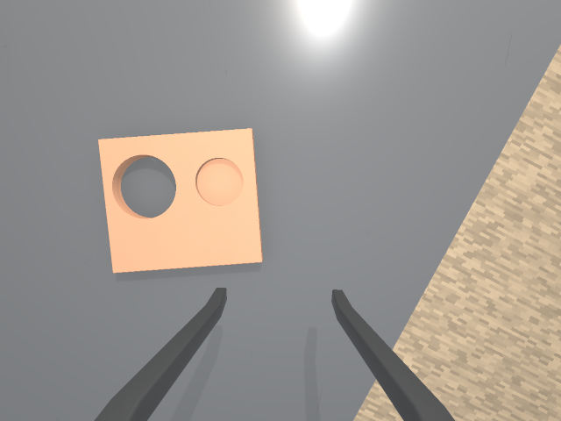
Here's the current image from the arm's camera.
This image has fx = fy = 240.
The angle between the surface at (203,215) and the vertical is 90 deg.
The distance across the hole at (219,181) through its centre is 37 mm.
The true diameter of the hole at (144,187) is 49 mm.
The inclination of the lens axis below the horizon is 87 deg.
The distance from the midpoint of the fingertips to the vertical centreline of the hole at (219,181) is 87 mm.
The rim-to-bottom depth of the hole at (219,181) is 4 mm.
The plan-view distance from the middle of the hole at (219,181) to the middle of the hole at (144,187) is 57 mm.
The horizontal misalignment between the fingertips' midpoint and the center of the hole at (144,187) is 124 mm.
